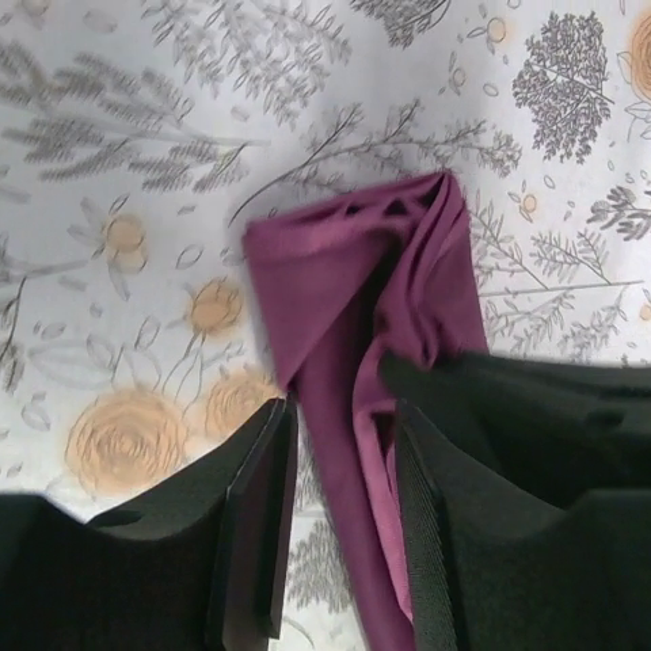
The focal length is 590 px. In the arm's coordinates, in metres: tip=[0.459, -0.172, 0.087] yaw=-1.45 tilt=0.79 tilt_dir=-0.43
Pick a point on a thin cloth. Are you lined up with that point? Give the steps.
Thin cloth: pixel (361, 267)
Going straight down, the gripper lands at: (248, 344)
Offset right in the image ≈ 0.035 m
Offset up in the image ≈ 0.028 m
Image right, in the arm's axes = (cos(yaw), sin(yaw)) = (cos(-1.45), sin(-1.45)) = (0.121, -0.993)
Image up, in the arm's axes = (-sin(yaw), cos(yaw)) = (0.993, 0.121)
Move = offset right * image right + offset up * image up = 0.035 * (0.121, -0.993) + 0.028 * (0.993, 0.121) = (0.032, -0.031) m
Target = tip + move = (0.459, -0.172) + (0.032, -0.031) = (0.491, -0.203) m
Distance to move = sqrt(0.032^2 + (-0.031)^2) = 0.045 m
Lined up (within 0.02 m)? 0.045 >= 0.02, so no
